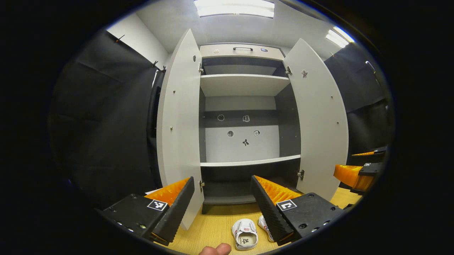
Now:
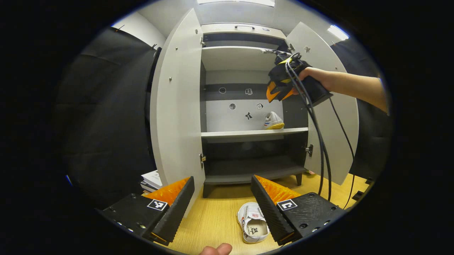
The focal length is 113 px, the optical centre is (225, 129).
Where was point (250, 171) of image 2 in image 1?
[246, 194]
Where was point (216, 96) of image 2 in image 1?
[215, 123]
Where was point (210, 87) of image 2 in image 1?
[209, 114]
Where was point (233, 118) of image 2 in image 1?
[231, 145]
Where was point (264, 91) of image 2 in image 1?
[260, 117]
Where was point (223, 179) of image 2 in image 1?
[220, 201]
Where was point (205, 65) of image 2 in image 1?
[204, 91]
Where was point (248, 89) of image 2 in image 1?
[246, 116]
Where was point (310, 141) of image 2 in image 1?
[302, 167]
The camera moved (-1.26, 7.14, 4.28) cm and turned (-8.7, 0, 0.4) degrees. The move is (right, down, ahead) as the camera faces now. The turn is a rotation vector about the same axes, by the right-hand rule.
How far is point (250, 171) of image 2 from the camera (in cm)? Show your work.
Same point in image 1: (246, 194)
Lens distortion: too large to triangulate
Estimated depth ≈ 45.4 cm
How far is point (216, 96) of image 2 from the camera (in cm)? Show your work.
Same point in image 1: (215, 123)
Lens distortion: too large to triangulate
Estimated depth ≈ 64.7 cm
